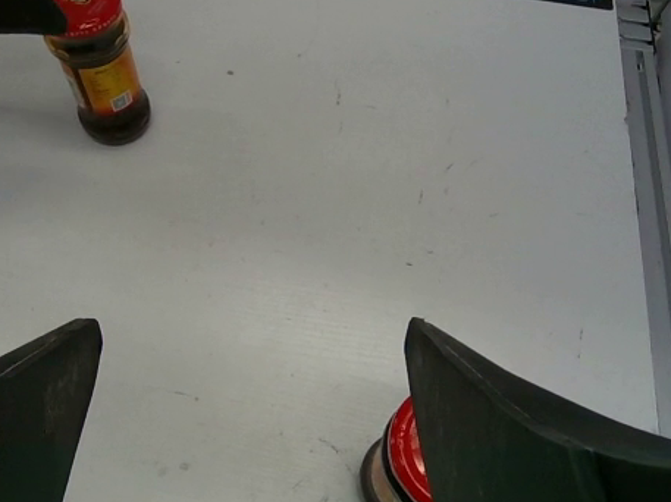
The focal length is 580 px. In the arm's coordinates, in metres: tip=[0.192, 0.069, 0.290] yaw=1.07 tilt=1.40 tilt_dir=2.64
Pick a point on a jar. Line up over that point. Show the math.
Jar: pixel (93, 50)
Where the gripper would land: (272, 491)
Gap right in the image: about -0.137 m
Gap up in the image: about 0.299 m
Image right, in the arm's axes = (cos(yaw), sin(yaw)) = (cos(1.07), sin(1.07)) = (0.480, 0.877)
Image up, in the arm's axes = (-sin(yaw), cos(yaw)) = (-0.877, 0.480)
Move = gap right * image right + gap up * image up = -0.137 * (0.480, 0.877) + 0.299 * (-0.877, 0.480) = (-0.328, 0.023) m
Target = tip + move = (0.192, 0.069) + (-0.328, 0.023) = (-0.136, 0.092) m
Distance to move = sqrt((-0.328)^2 + 0.023^2) = 0.329 m
Lined up already (within 0.02 m)? 0.329 >= 0.02, so no
